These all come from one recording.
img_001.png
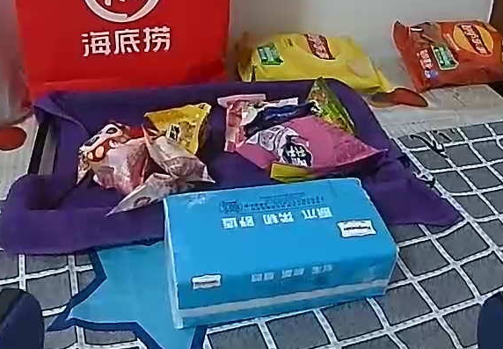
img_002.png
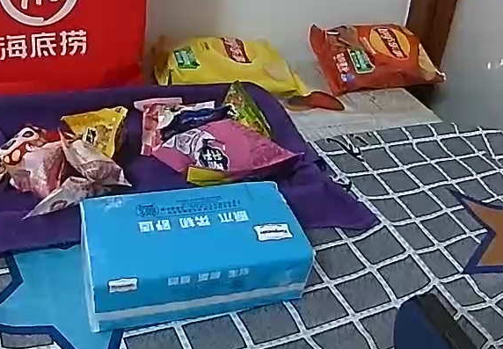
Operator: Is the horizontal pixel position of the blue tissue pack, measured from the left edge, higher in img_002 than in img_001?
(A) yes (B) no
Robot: B
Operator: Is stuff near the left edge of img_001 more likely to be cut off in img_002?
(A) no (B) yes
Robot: B
